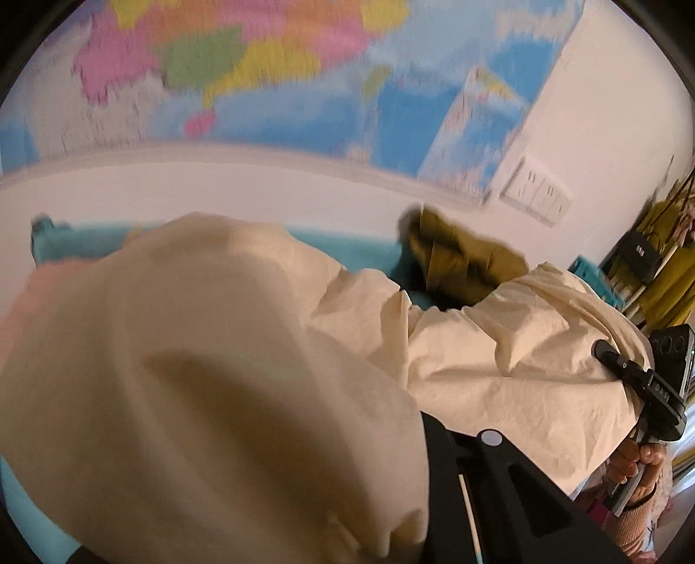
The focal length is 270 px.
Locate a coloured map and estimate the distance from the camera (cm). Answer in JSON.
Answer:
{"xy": [261, 87], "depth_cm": 19.8}

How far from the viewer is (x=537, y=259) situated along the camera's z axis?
59.9cm

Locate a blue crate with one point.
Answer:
(595, 278)

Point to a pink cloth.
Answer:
(26, 304)

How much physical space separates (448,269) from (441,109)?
9.14 inches

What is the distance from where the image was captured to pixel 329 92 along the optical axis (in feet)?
0.727

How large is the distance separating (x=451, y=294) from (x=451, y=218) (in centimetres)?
14.0

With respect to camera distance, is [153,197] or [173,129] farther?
[153,197]

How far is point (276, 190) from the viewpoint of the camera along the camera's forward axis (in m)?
0.308

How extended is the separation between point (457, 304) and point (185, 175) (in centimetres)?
42.3

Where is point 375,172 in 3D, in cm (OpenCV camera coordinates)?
(3.8, -16.6, 32.3)

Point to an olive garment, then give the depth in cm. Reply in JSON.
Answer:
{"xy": [461, 260], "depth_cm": 36.4}

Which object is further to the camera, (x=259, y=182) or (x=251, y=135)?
(x=259, y=182)

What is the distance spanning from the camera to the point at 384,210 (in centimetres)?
37.8

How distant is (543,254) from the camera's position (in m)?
0.586

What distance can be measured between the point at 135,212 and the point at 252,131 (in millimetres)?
189

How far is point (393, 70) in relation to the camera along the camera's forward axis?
21.1 centimetres

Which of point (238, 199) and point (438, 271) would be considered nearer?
point (238, 199)

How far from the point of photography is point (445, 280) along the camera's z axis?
381 mm

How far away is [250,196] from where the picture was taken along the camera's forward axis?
302mm

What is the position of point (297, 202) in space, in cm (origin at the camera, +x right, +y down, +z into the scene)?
(-6.6, -12.5, 33.1)

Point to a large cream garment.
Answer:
[217, 347]
